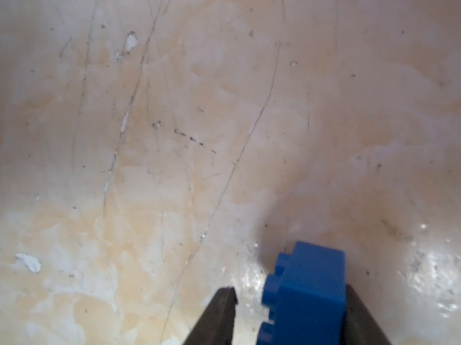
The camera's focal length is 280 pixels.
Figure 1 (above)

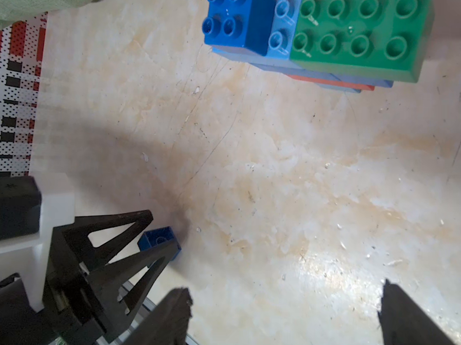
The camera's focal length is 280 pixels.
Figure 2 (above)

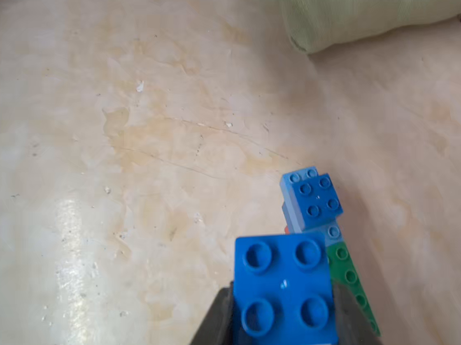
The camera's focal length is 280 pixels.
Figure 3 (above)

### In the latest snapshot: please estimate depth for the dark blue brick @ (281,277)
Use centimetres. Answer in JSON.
{"result_cm": 9.3}

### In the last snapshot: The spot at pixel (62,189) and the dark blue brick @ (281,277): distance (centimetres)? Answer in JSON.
{"result_cm": 29.1}

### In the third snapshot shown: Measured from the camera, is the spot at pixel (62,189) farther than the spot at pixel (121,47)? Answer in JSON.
{"result": false}

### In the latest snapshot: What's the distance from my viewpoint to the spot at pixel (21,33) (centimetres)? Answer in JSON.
{"result_cm": 40.0}

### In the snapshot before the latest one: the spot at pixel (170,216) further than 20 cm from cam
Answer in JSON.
{"result": true}

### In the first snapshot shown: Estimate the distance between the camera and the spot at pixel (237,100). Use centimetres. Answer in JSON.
{"result_cm": 11.5}

